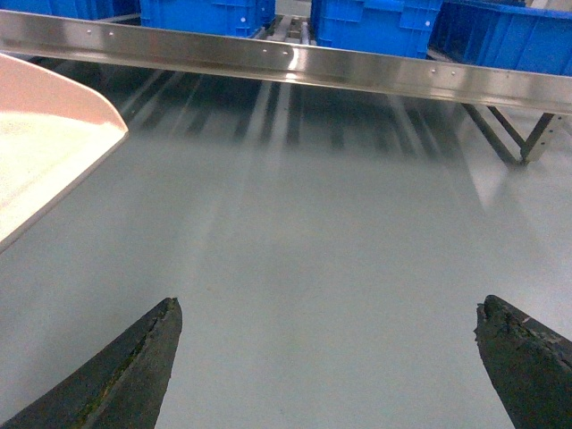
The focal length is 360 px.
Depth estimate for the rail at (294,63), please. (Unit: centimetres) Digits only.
99.5
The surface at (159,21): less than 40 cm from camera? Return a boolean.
false
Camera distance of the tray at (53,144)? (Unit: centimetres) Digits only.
28.5
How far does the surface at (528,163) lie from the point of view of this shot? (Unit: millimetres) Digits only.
1354
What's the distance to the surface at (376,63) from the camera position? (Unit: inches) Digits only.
39.0
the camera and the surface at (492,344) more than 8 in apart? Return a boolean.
false
